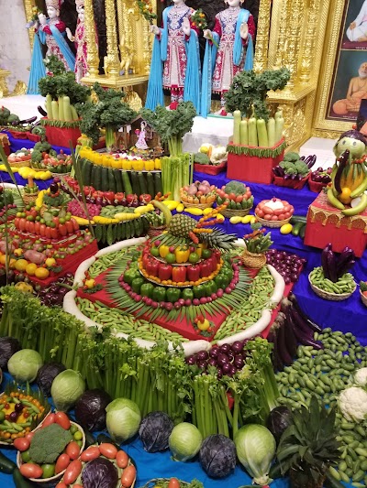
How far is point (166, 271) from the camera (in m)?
3.357
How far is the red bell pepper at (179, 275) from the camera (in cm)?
334.2
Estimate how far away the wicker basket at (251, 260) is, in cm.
383.6
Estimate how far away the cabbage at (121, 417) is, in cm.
256.8
